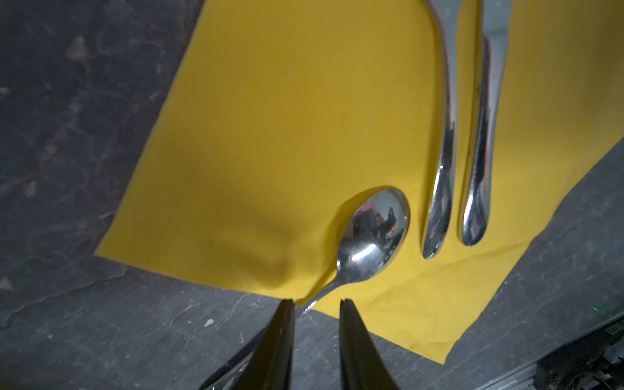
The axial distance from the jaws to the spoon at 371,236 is 2.3 cm.
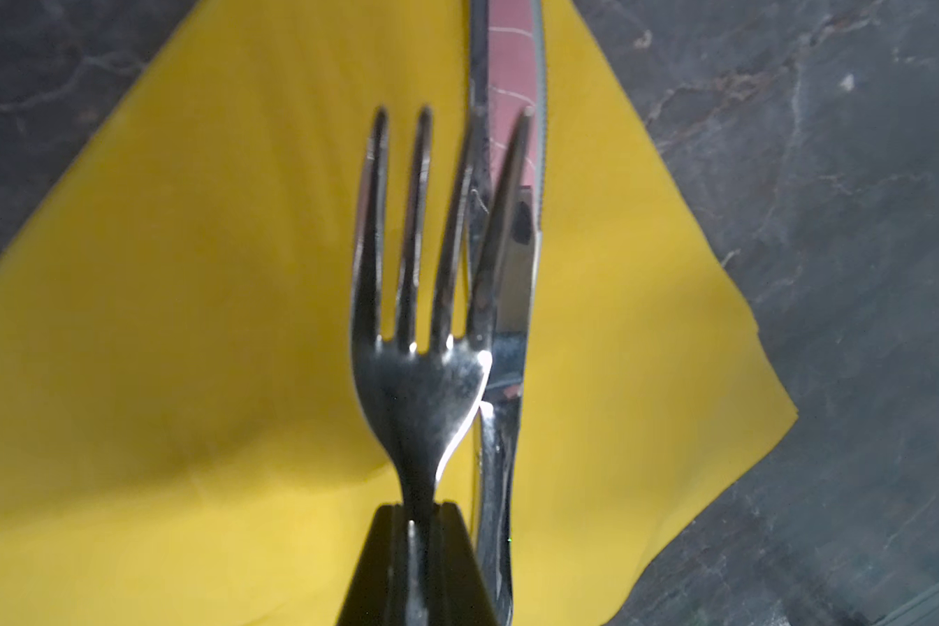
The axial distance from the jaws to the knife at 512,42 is 2.3 cm.
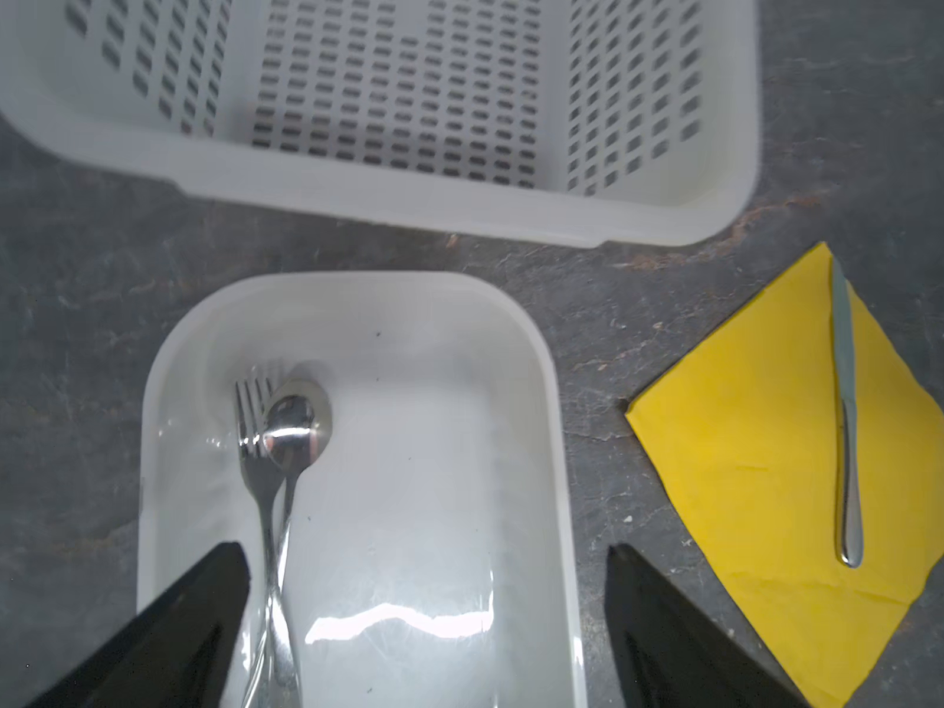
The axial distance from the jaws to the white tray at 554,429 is 7.1 cm.
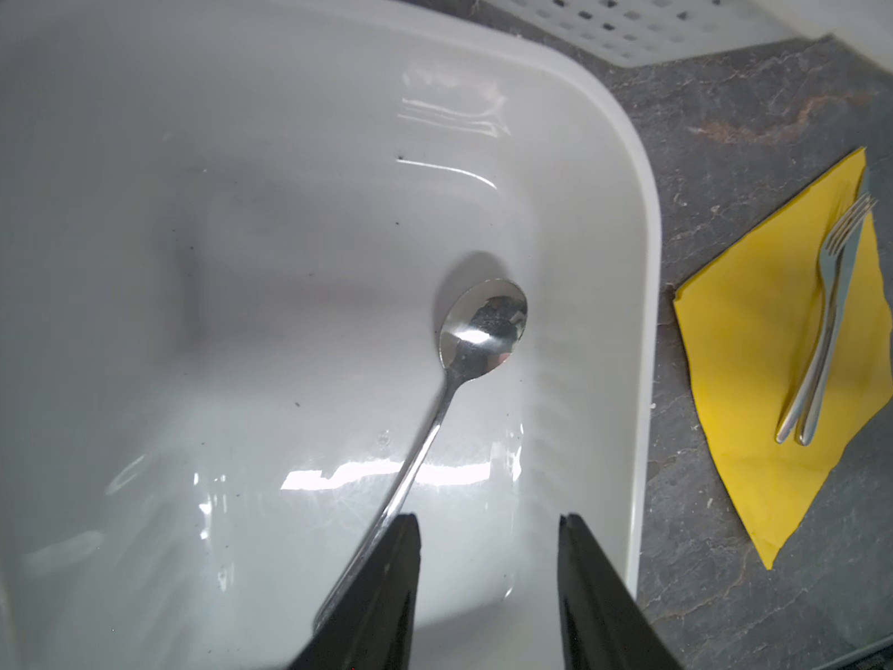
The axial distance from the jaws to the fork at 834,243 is 19.2 cm.
